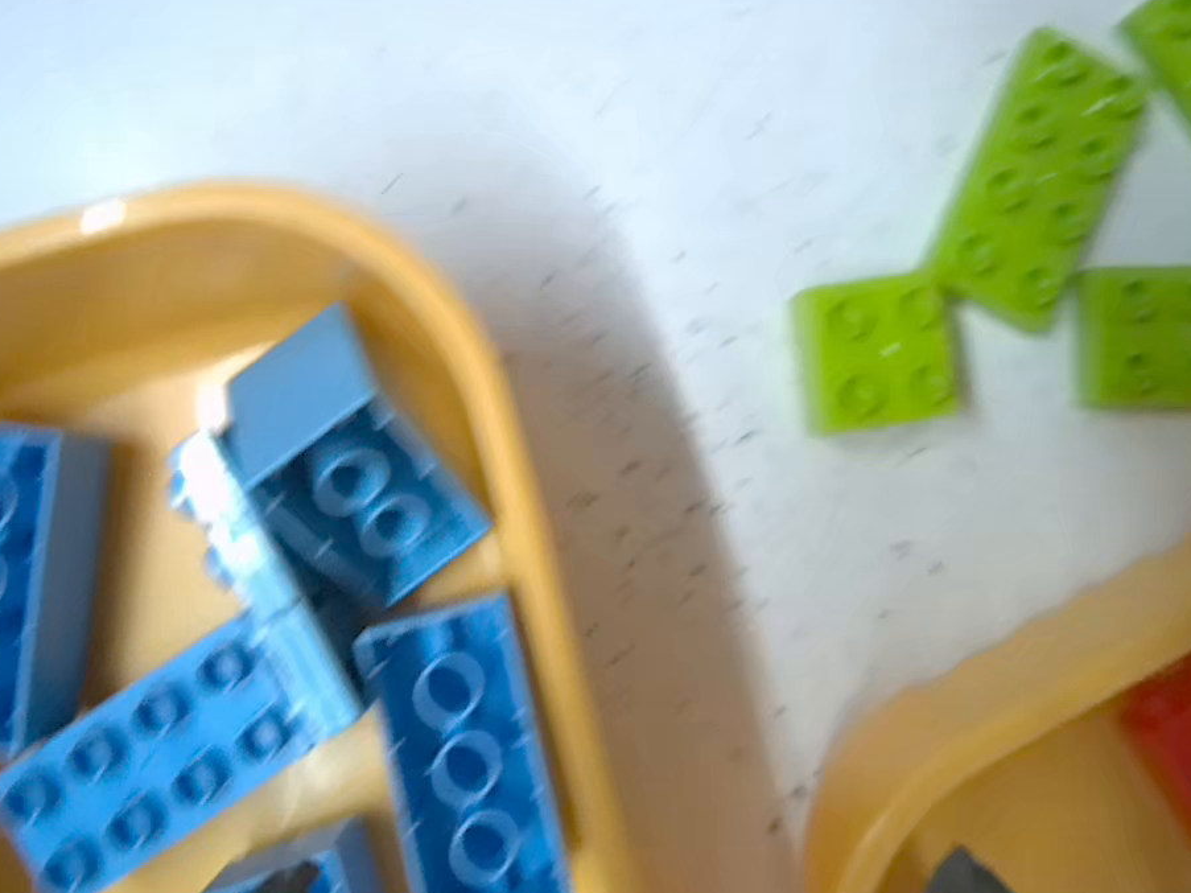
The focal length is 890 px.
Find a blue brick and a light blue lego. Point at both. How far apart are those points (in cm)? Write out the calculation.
Blue brick: at (5, 490), depth ≈ 19.1 cm
Light blue lego: at (200, 732), depth ≈ 18.8 cm
Difference across the image ≈ 6.4 cm
Depth difference = 19.1 − 18.8 = 0.3 cm
Total distance = √(difference across the image² + depth difference²) = √(6.4² + 0.3²) = 6.4 cm
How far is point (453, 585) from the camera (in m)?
0.210
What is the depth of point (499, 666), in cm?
19.1
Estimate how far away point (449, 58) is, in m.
0.218
